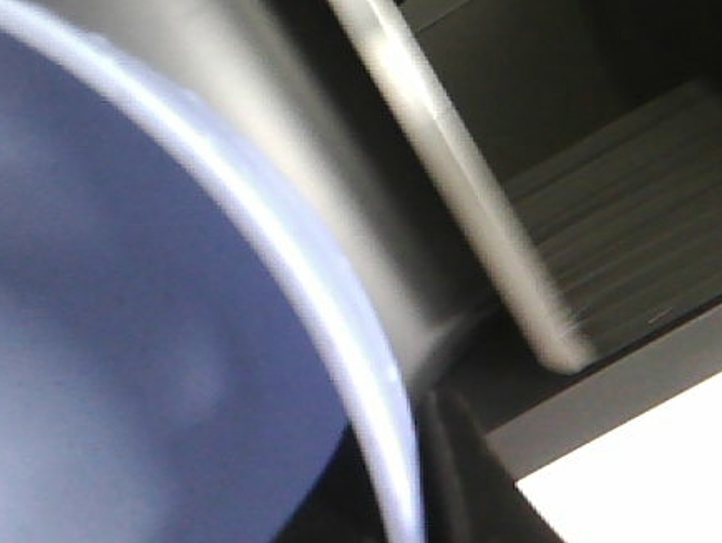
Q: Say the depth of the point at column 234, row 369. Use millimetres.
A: 149 millimetres
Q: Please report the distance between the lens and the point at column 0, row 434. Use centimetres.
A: 16.5 centimetres
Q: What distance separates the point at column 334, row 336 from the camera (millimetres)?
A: 88 millimetres
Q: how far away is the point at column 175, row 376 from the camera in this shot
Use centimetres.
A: 15.6 centimetres
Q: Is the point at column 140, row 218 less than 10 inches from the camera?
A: yes
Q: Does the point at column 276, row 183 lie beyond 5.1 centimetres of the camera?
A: yes
